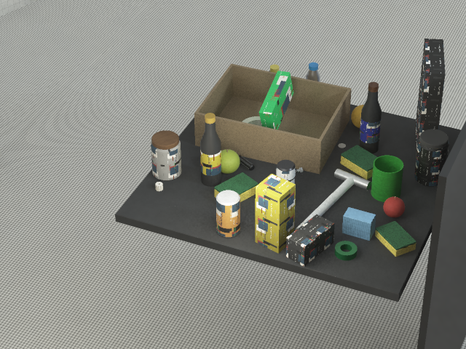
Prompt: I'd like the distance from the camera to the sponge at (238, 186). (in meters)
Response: 3.42 meters

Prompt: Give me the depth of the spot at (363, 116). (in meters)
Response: 3.53 meters

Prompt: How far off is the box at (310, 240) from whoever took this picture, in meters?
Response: 3.17 meters

